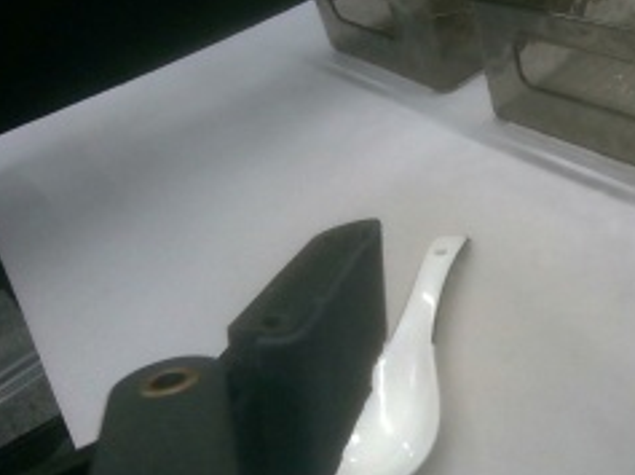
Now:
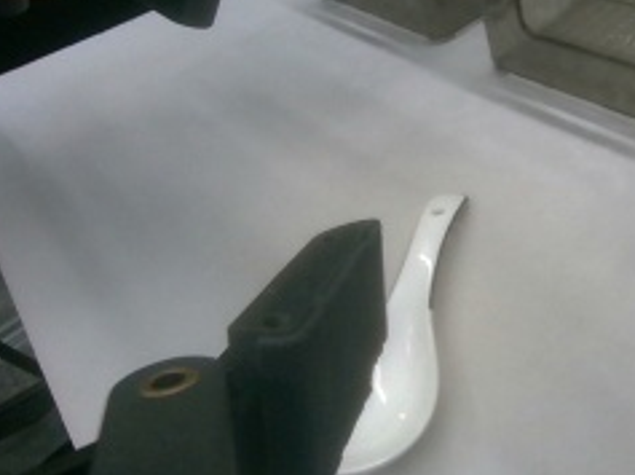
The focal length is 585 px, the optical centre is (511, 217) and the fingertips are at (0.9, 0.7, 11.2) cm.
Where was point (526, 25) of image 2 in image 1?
[525, 77]
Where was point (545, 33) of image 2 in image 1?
[542, 85]
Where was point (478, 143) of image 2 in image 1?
[479, 187]
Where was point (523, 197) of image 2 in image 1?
[522, 238]
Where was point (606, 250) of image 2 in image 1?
[602, 287]
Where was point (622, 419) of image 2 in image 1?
[618, 447]
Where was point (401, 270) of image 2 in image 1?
[404, 308]
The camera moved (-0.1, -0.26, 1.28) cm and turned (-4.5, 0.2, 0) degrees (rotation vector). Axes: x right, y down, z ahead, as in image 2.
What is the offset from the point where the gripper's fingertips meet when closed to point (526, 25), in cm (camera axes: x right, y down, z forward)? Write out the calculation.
Match in image 1: (525, 77)
Lens distortion: small
Corrected for the turn = (525, 77) rotated by (4.5, -0.2, 0) degrees = (523, 27)
Disparity in x = 523 − 526 = -3 px, too small to triangulate
Depth by eye ≈ 29.7 cm
Right of the camera = (x − centre x) × depth / focal length = (526 − 511) × 29.7 / 585 = 0.8 cm
Down from the camera = (y − centre y) × depth / focal length = (25 − 217) × 29.7 / 585 = -9.7 cm
Offset = (right, down, depth) − fingertips = (0.8, -9.7, 29.7) − (0.9, 0.7, 11.2) = (-0.1, -10.4, 18.5) cm
Would closing now pinch that exact spot? no
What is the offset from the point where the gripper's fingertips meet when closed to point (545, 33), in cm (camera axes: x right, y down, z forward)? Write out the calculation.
Match in image 1: (542, 85)
Lens distortion: small
Corrected for the turn = (542, 85) rotated by (4.5, -0.2, 0) degrees = (541, 36)
Disparity in x = 541 − 545 = -4 px, too small to triangulate
Depth by eye ≈ 29.2 cm
Right of the camera = (x − centre x) × depth / focal length = (545 − 511) × 29.2 / 585 = 1.7 cm
Down from the camera = (y − centre y) × depth / focal length = (33 − 217) × 29.2 / 585 = -9.2 cm
Offset = (right, down, depth) − fingertips = (1.7, -9.2, 29.2) − (0.9, 0.7, 11.2) = (0.8, -9.9, 18.0) cm
Would closing now pinch that exact spot? no
